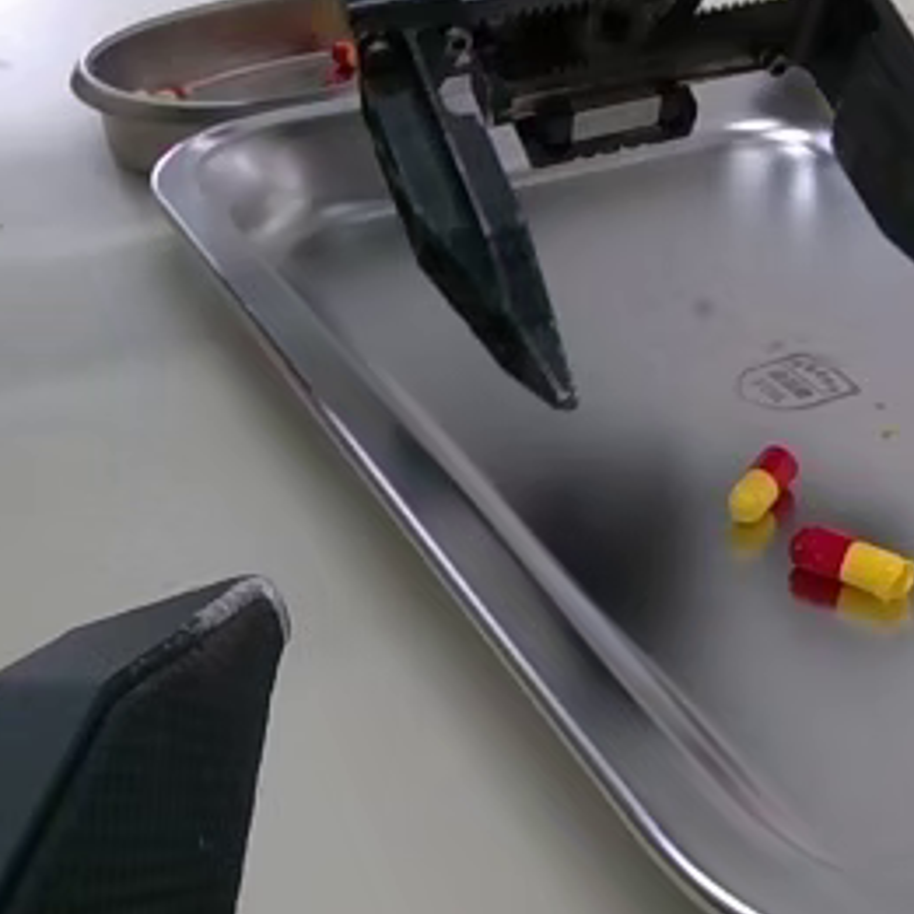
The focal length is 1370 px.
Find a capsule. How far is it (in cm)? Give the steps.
Location: (824, 551)
Edges: (793, 541), (911, 584)
Size in the image = sqrt((911 - 793)**2 + (584 - 541)**2) = 126 px
Physical size ~ 2.2 cm
Distance from the camera = focal length * physical size / size in the image = 1370 * 2.2 / 126 = 23.9 cm
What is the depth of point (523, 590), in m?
0.203
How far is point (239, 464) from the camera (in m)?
0.272
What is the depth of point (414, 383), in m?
0.294
